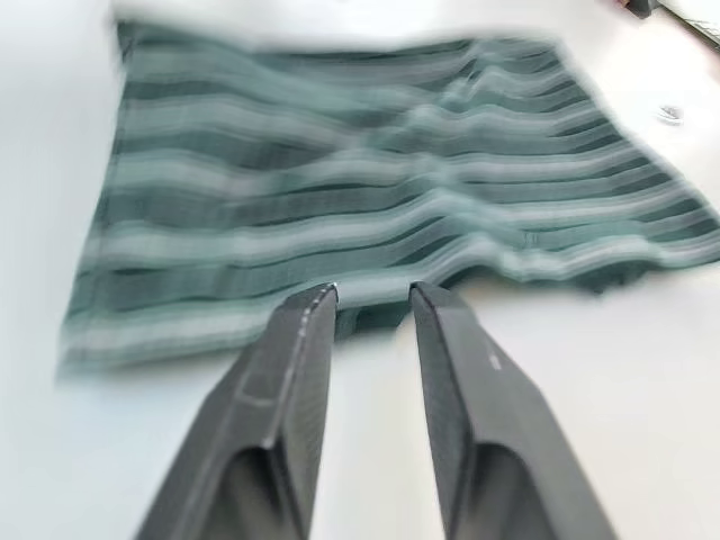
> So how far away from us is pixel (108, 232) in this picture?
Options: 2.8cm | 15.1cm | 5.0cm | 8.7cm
15.1cm
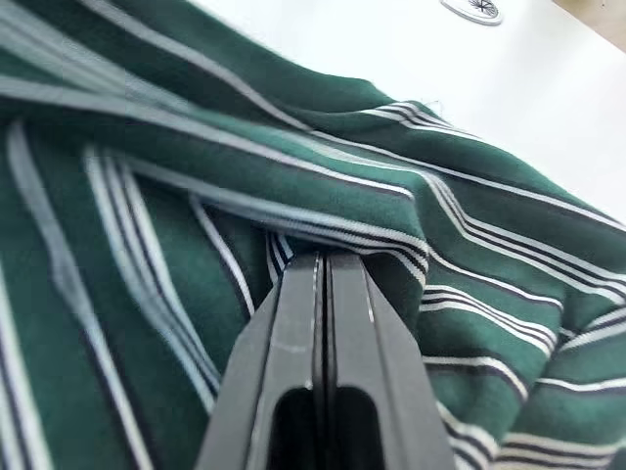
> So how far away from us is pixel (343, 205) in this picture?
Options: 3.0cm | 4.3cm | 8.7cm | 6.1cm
8.7cm
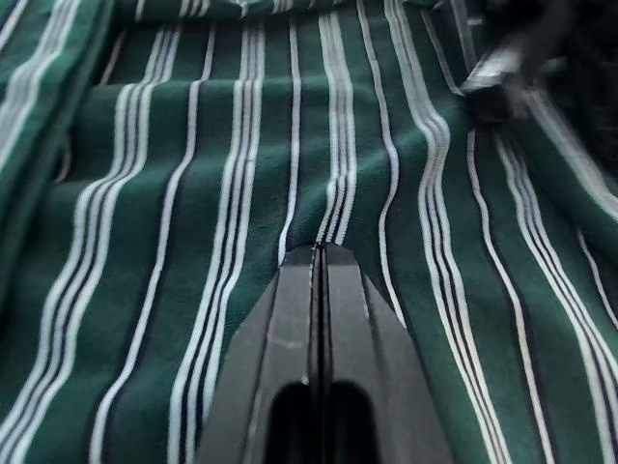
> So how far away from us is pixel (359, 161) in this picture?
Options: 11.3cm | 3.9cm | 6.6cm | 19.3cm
11.3cm
